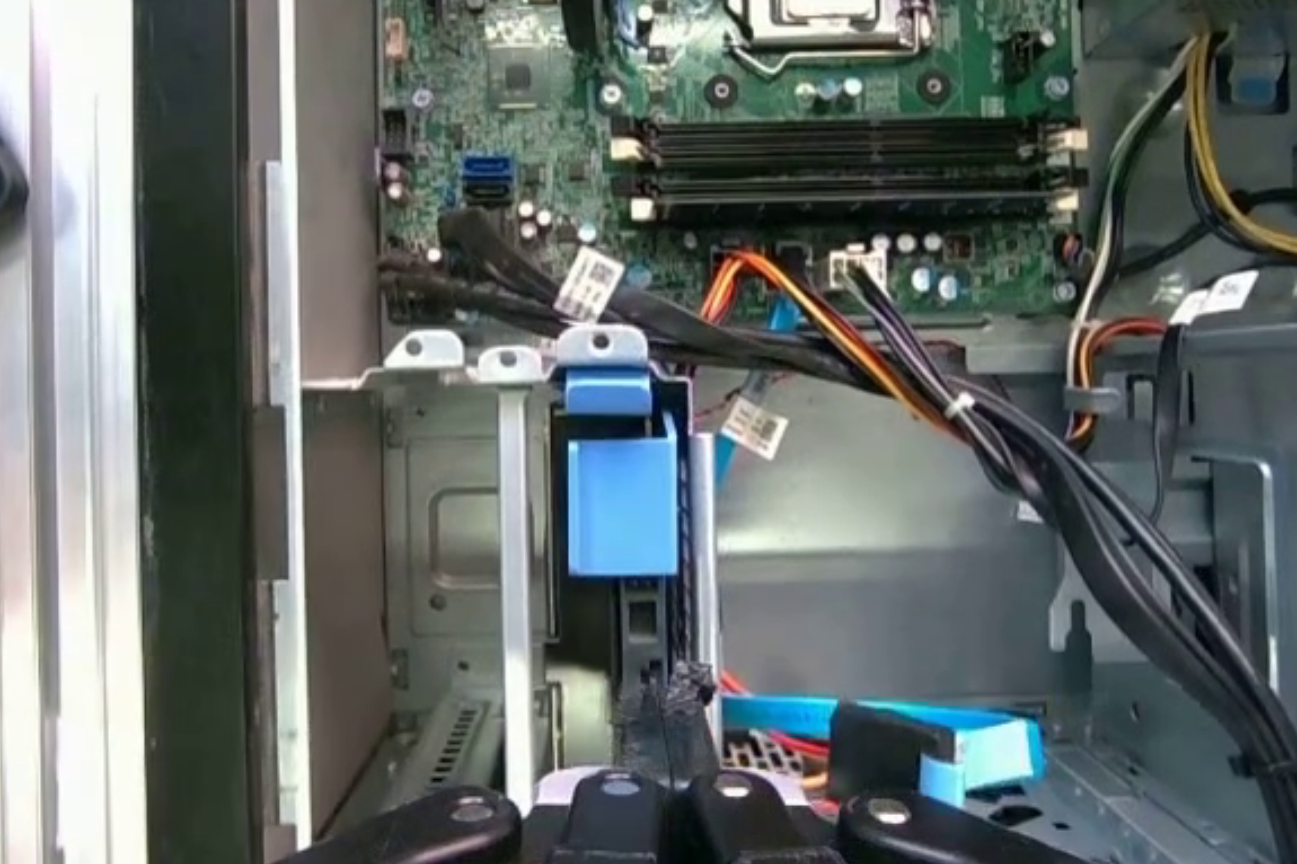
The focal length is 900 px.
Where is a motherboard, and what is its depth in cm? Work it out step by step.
Location: (677, 46)
Edge pixels: (380, 69), (1072, 69)
Apparent size = 1072 − 380 = 692 px
Real size ≈ 24.7 cm
Distance from the camera = focal length × real size / apparent size = 900 × 24.7 / 692 = 32.1 cm
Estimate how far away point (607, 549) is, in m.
0.17
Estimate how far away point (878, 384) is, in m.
0.26
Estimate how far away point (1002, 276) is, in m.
0.32
